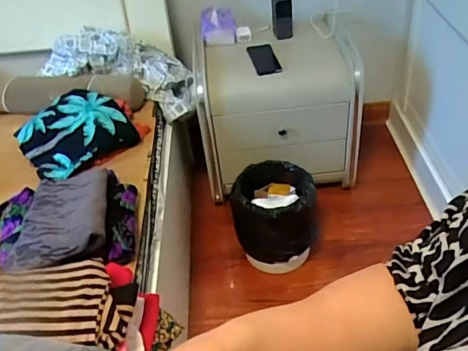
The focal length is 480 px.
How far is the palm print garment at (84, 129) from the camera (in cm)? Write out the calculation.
Edges: (23, 155), (120, 107)
Actual size ≈ 27.5 cm
Size in pixels = sqrt((120 - 23)^2 + (155 - 107)^2) = 108 px
Depth = focal length * actual size / size in pixels = 480 * 27.5 / 108 = 122.2 cm
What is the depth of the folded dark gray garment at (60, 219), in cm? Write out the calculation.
Edges: (0, 272), (107, 170)
Actual size ≈ 28.9 cm
Size in pixels = sqrt((107 - 0)^2 + (272 - 170)^2) = 148 px
Depth = focal length * actual size / size in pixels = 480 * 28.9 / 148 = 93.7 cm
